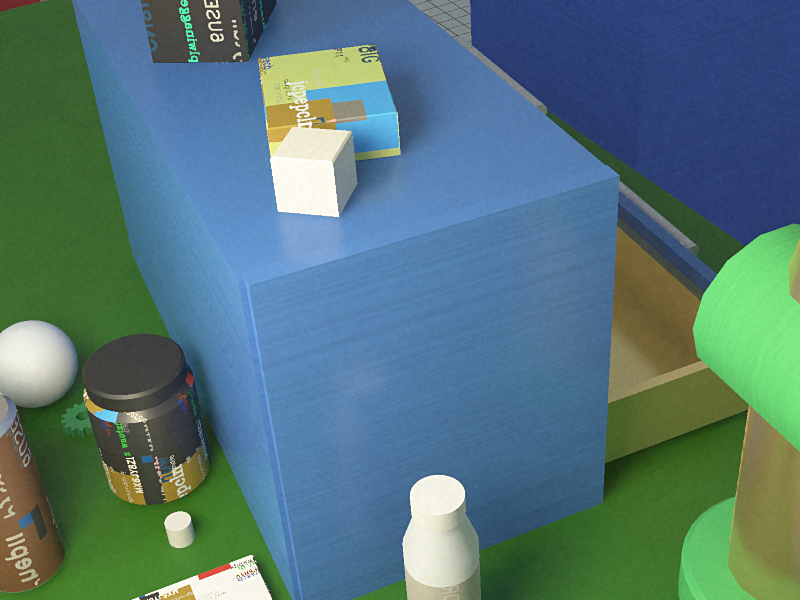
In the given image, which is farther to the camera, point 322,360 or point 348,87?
point 348,87

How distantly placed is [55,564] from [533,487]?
0.315 metres

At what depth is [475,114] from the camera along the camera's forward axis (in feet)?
2.368

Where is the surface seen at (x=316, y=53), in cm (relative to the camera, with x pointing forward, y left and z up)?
(73.9, 5.2, 15.2)

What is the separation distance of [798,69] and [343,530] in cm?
166.9

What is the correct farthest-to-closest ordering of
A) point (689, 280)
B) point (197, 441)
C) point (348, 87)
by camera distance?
point (689, 280) → point (197, 441) → point (348, 87)

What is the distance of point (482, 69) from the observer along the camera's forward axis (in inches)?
30.32

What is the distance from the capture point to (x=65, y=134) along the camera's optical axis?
1283mm

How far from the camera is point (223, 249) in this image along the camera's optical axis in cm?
62.1

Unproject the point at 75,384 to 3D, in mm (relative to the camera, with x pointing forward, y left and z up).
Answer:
(943, 256, -67)

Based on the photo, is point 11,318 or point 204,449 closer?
point 204,449

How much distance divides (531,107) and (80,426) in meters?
0.417

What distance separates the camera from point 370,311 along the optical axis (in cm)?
63.4

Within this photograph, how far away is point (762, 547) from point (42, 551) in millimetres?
442

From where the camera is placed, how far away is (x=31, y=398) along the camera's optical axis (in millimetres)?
892

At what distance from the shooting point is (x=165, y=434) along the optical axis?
31.21 inches

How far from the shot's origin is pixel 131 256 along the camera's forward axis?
108.5 centimetres

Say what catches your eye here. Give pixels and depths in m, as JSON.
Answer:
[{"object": "cube", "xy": [314, 171], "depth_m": 0.624}, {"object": "box", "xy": [331, 98], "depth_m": 0.689}]
